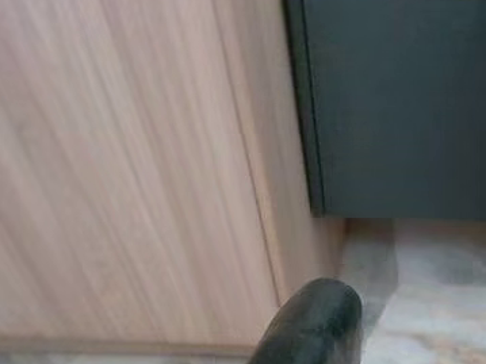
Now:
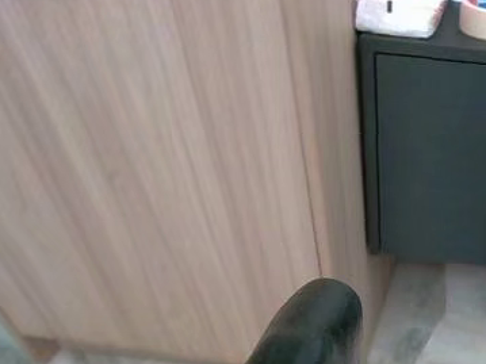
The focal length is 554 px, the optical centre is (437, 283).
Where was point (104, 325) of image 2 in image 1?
[27, 312]
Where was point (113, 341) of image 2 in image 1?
[38, 331]
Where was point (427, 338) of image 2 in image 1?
[381, 310]
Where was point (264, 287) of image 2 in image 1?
[201, 246]
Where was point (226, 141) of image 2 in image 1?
[145, 73]
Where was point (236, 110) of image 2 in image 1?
[152, 34]
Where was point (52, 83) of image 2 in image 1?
out of view
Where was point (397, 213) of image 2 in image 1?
[338, 168]
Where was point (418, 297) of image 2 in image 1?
[370, 272]
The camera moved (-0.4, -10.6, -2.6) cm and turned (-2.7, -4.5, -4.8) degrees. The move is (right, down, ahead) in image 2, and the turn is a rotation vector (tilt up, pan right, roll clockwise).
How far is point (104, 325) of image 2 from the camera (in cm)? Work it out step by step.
Same point in image 1: (27, 312)
Lens distortion: small
Without the rotation = (27, 312) rotated by (2.7, 4.5, 4.8) degrees = (91, 254)
Disparity in y = 254 - 325 = -71 px
Pixels from centre = 254 - 283 = -29 px
Depth = (focal length × move down - pixels from centre × move ahead) / disparity = (554 × (-10.6) - (-29) × (-2.6)) / (-71) = (-5872.4 - 75.4) / (-71) = -5947.8 / (-71) = 83.8 cm
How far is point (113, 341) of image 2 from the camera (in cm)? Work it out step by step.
Same point in image 1: (38, 331)
Lens distortion: small
Without the rotation = (38, 331) rotated by (2.7, 4.5, 4.8) degrees = (100, 273)
Disparity in y = 273 - 341 = -68 px
Pixels from centre = 273 - 283 = -10 px
Depth = (focal length × move down - pixels from centre × move ahead) / disparity = (554 × (-10.6) - (-10) × (-2.6)) / (-68) = (-5872.4 - 26) / (-68) = -5898.4 / (-68) = 86.7 cm
